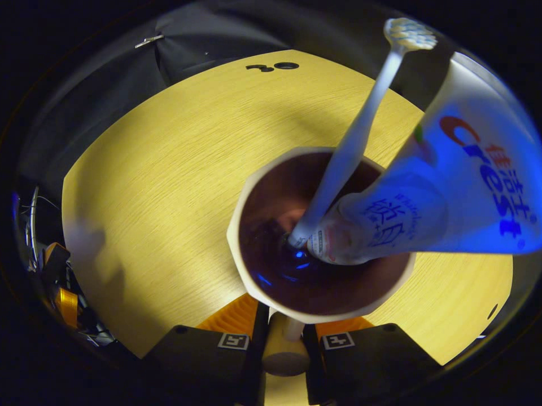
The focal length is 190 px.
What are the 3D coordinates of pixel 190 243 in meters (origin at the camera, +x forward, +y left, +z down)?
(0.171, 0.084, 0.047)

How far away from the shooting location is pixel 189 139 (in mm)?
225

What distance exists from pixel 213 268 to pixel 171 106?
33.8cm

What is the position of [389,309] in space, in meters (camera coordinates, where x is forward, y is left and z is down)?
(0.124, -0.120, 0.124)

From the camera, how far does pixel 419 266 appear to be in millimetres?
135

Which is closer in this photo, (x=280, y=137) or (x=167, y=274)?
(x=167, y=274)

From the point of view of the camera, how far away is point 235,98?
254 millimetres

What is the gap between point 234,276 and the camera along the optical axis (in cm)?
15.7

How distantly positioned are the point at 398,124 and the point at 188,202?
323 mm

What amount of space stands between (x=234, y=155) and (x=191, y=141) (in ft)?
0.257

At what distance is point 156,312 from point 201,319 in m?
0.066

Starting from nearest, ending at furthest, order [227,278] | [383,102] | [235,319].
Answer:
1. [235,319]
2. [227,278]
3. [383,102]

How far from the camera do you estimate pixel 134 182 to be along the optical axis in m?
0.208

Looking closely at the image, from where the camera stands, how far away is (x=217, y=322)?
7.5 centimetres

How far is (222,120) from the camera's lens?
23.3 centimetres

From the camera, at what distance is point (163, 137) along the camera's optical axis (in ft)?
0.769

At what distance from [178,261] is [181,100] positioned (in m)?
0.334

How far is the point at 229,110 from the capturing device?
0.241 meters

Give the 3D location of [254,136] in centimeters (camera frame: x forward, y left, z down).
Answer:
(21.5, 2.1, -9.6)

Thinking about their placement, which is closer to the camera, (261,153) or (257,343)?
(257,343)

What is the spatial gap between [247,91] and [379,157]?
0.812 feet

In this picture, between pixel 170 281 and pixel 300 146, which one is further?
pixel 300 146

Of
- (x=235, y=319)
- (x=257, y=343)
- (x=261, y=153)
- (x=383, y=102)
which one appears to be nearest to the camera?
(x=257, y=343)
